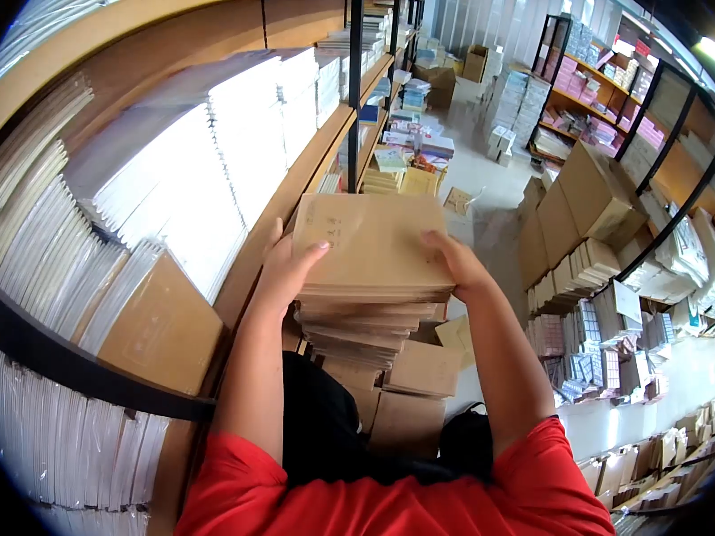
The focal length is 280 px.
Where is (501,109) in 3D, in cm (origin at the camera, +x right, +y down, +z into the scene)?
(121.4, -132.3, 178.9)

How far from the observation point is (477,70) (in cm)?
290.3

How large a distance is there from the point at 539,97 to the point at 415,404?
7.748 ft

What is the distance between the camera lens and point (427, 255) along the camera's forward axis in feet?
1.39

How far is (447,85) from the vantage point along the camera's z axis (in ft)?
7.20

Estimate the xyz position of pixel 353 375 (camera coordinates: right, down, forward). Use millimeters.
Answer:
(-17, 371, 897)

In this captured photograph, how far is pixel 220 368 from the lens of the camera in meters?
0.35

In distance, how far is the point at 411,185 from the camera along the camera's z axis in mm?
1426

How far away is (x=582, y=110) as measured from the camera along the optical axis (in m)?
1.58

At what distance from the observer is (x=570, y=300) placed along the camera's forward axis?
107.1 centimetres

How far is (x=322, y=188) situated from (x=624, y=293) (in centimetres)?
139.7

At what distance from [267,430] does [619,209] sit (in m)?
1.40

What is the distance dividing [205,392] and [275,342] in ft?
0.47

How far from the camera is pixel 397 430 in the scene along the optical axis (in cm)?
87.4

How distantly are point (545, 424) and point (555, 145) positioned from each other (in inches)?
99.33

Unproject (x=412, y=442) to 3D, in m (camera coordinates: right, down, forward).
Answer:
(0.196, 0.644, 0.847)

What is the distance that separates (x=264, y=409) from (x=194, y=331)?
0.435ft

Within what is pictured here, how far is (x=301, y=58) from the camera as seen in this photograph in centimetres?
43.6
